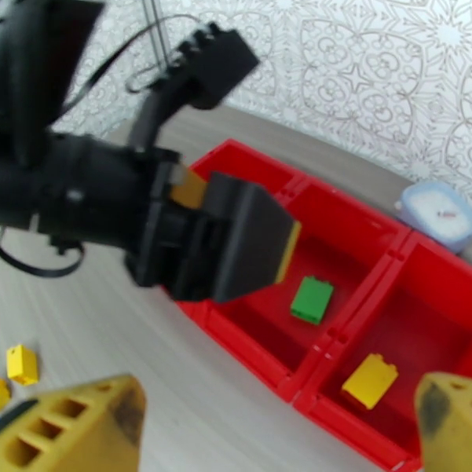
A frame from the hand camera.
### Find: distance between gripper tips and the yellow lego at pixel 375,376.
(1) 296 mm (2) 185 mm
(2) 185 mm

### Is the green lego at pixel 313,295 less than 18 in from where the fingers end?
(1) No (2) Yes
(2) Yes

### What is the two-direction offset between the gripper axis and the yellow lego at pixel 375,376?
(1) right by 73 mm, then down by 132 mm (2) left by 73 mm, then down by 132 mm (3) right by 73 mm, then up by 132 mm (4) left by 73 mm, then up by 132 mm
(1) right by 73 mm, then down by 132 mm

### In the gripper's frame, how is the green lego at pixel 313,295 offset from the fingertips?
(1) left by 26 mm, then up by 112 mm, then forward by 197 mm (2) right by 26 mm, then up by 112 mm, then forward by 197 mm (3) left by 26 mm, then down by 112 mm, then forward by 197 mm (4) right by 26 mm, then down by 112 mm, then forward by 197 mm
(4) right by 26 mm, then down by 112 mm, then forward by 197 mm

